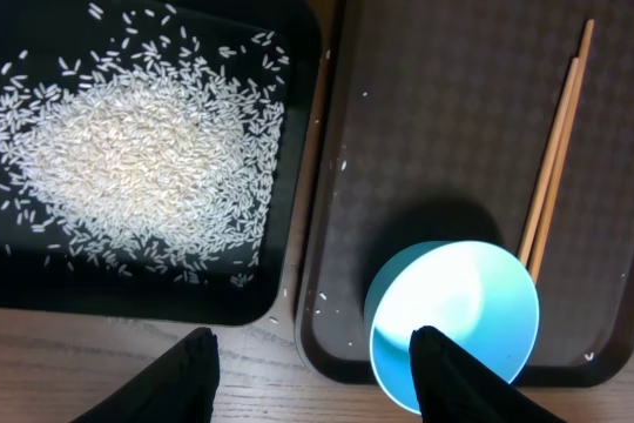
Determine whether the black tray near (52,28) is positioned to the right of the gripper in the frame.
No
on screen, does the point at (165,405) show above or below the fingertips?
In the shot, the point at (165,405) is below the fingertips.
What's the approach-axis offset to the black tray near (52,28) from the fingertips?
I'd say 16.1cm.
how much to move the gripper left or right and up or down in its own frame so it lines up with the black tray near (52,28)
It's 14.3cm to the left and 7.1cm up in the gripper's frame.
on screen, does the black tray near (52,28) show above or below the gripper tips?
In the image, the black tray near (52,28) is above the gripper tips.
